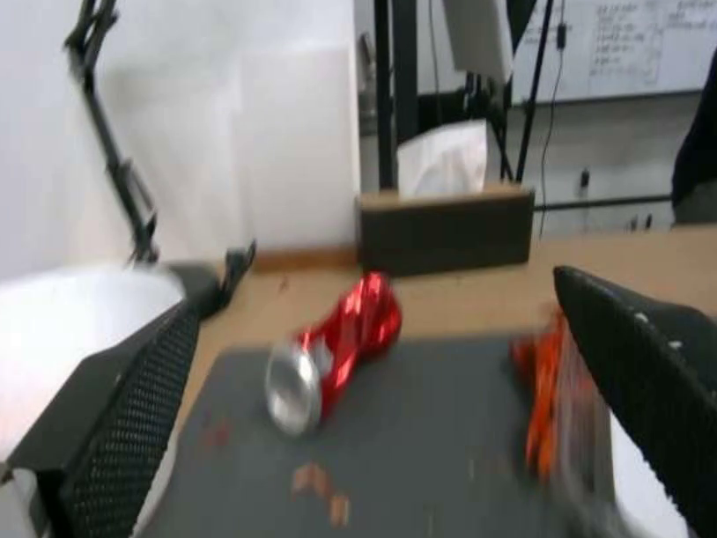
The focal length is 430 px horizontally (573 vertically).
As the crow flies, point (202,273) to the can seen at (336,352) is 29 cm.
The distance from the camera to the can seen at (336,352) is 36 cm.
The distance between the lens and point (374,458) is 31 cm.
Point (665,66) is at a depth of 236 cm.
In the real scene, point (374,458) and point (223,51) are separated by 50 cm, point to point.
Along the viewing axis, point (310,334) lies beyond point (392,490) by 5 cm.
